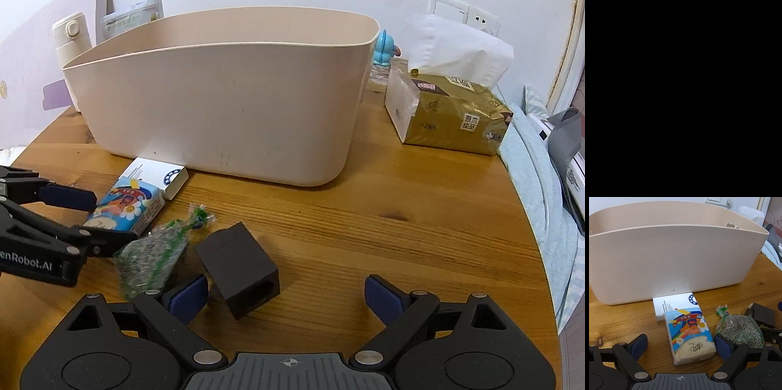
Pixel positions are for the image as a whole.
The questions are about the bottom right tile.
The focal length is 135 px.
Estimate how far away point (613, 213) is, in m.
0.214
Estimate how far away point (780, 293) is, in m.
0.254
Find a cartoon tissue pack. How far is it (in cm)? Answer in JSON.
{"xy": [690, 335], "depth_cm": 14.8}
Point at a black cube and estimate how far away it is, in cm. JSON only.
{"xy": [762, 316], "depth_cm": 16.3}
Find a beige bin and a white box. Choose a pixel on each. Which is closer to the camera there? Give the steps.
Beige bin: pixel (663, 258), depth: about 13.7 cm
White box: pixel (674, 301), depth: about 18.7 cm
Depths: 13.7 < 18.7
Closer: beige bin
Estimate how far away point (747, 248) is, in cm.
16.1
